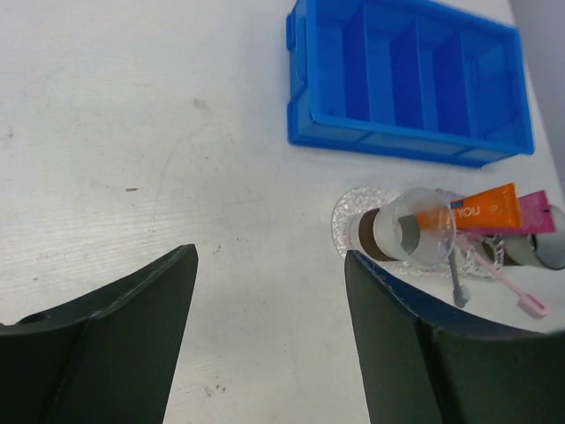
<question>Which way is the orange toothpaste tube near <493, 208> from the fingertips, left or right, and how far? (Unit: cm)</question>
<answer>Approximately 22.9cm right.</answer>
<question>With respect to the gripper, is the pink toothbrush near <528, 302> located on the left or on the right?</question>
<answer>Right, I think.</answer>
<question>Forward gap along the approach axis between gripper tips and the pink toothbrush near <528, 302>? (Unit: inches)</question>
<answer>3.5in ahead.</answer>
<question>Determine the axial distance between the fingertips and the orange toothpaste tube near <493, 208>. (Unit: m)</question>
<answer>Approx. 0.161m.</answer>
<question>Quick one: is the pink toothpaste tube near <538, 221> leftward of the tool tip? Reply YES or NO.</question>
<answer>NO</answer>
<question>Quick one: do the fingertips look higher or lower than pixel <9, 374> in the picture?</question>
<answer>The fingertips are higher in the picture.</answer>
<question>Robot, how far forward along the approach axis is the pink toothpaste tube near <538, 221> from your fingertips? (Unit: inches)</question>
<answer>I'd say 6.0in.</answer>
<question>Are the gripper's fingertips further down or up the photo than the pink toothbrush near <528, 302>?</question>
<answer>The gripper's fingertips are further up in the photo.</answer>
